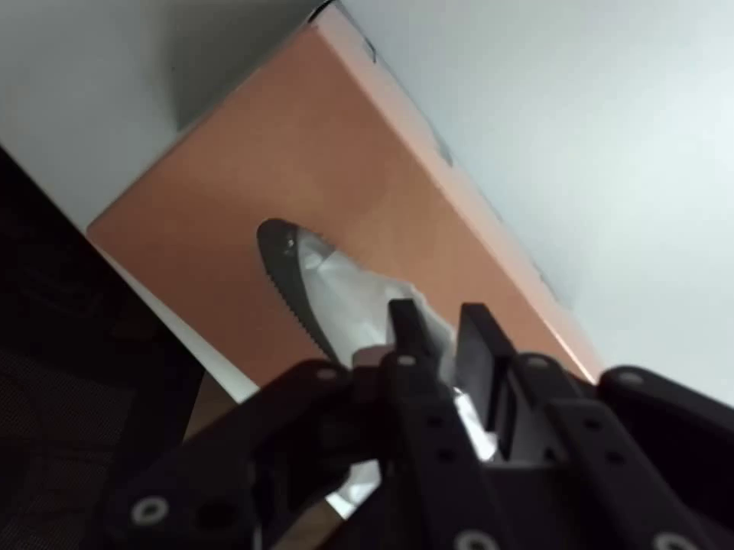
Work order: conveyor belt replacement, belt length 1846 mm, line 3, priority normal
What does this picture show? A black gripper is over a copper-coloured tissue box with a white tissue sticking out of its opening, on a pale surface.
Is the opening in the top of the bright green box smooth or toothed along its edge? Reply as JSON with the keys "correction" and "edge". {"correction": "The box is not bright green; it is a copper or orange-brown colour.", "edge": "toothed"}
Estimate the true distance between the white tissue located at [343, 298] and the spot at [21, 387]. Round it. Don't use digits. Thirty-eight centimetres.
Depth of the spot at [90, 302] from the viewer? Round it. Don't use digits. Forty-eight centimetres.
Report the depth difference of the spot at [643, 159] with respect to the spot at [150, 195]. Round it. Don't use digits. Twelve centimetres.
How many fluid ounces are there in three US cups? Three US cups is 24 US fluid ounces.
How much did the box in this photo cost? I can't tell the price of the box from the photo.
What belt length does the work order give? 1846 mm
